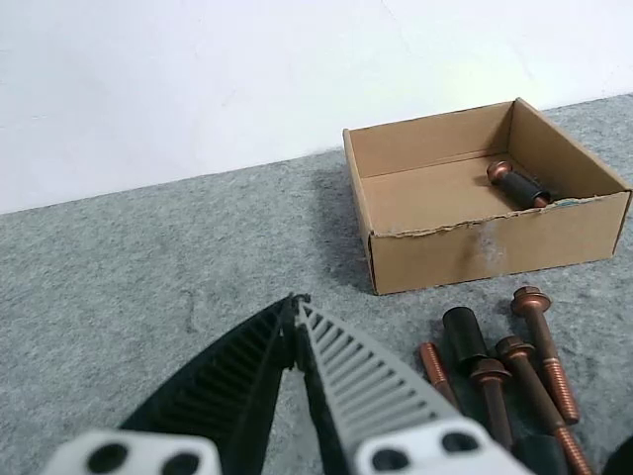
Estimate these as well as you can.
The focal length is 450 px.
From where the picture was taken, the box @ (474, 232) is about 0.258 m away.
From where the picture was taken, point (127, 206) is about 0.443 m away.
From where the picture was taken, point (32, 451) is about 0.240 m away.
From where the picture was taken, point (238, 439) is about 0.077 m away.
From where the picture was taken, point (605, 410) is about 0.207 m away.
From where the picture was taken, point (603, 218) is about 0.259 m away.
The camera is separated from point (318, 139) by 0.461 m.
